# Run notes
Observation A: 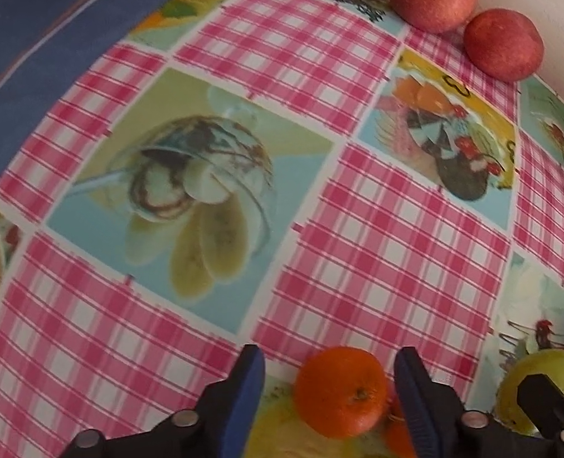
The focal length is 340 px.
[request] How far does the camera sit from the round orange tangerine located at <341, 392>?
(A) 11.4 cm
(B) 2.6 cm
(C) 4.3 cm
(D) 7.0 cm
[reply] (A)
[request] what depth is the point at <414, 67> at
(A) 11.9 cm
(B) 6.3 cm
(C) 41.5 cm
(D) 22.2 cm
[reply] (D)
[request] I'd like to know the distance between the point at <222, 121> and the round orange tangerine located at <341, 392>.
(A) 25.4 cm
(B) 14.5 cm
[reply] (B)
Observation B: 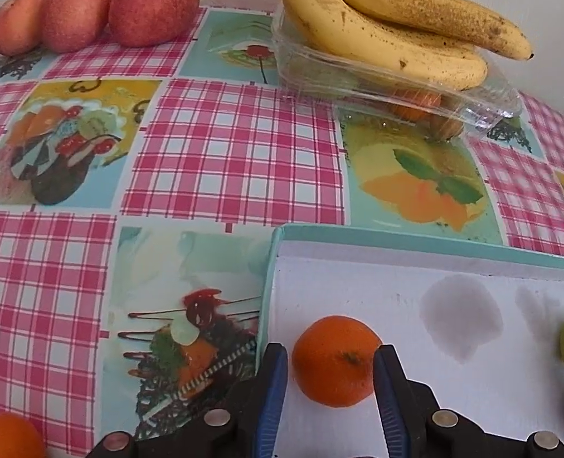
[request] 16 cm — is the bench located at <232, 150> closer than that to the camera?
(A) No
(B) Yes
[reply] (A)
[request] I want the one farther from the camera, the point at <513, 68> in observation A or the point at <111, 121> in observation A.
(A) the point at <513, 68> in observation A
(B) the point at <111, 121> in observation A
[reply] (A)
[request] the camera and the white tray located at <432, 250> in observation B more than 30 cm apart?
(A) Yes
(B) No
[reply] (B)
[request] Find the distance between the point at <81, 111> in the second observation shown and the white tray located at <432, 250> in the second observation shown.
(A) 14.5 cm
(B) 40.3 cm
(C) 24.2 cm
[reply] (C)
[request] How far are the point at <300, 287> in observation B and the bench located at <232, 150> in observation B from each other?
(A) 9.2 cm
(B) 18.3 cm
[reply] (A)
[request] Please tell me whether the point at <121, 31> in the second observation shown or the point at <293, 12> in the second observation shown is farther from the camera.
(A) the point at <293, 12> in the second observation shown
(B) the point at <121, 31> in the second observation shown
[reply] (B)
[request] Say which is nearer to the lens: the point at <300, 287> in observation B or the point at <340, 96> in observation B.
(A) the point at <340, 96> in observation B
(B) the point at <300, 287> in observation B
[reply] (B)
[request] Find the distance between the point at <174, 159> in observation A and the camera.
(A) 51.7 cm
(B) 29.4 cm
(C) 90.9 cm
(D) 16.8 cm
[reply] (D)
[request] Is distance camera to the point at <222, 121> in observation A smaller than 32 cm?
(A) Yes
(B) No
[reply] (A)
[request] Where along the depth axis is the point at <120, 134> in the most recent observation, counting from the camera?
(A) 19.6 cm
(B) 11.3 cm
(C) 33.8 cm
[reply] (A)
